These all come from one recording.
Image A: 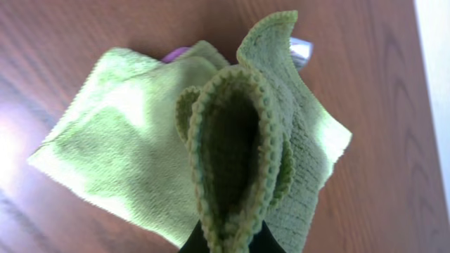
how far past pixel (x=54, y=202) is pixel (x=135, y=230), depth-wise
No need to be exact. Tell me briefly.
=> 33 mm farther.
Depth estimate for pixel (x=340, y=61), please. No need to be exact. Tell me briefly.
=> About 318 mm.
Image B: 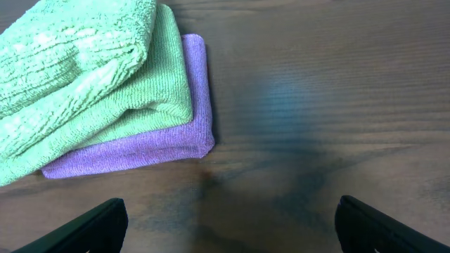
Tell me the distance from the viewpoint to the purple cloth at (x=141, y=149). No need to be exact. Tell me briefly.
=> I'd say 172 mm.
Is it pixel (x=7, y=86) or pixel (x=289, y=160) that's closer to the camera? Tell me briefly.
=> I'd say pixel (x=7, y=86).
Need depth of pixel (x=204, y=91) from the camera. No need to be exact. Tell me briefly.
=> The camera is 189 mm from pixel (x=204, y=91).
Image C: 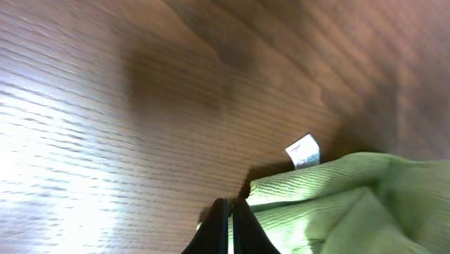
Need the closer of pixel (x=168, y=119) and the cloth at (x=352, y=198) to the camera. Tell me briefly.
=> Pixel (x=168, y=119) is closer.
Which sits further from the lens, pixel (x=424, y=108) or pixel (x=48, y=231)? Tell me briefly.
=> Pixel (x=424, y=108) is more distant.
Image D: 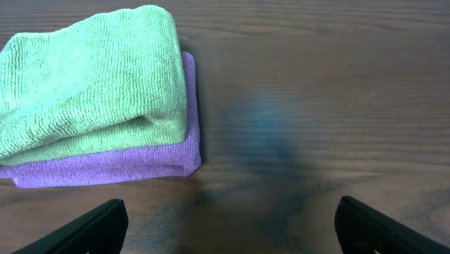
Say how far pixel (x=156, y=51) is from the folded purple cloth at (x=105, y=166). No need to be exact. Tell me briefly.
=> approx 92 mm
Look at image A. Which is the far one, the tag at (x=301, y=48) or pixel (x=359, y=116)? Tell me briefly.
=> Pixel (x=359, y=116).
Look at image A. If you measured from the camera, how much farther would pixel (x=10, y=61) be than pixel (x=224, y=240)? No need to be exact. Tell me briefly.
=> My estimate is 93 mm.
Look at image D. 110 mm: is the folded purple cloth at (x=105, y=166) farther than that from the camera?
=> Yes
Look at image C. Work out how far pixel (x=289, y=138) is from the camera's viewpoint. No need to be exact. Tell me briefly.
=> Around 163 mm.
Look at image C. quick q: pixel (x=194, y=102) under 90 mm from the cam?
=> No
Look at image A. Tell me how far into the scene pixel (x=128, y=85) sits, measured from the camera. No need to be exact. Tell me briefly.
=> It's roughly 171 mm from the lens.
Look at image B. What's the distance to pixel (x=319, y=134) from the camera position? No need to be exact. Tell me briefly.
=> Somewhere near 186 mm.
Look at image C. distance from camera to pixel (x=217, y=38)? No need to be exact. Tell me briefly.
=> Around 120 mm.
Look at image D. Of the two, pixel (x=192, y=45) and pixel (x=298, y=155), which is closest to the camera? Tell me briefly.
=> Pretty sure it's pixel (x=298, y=155).
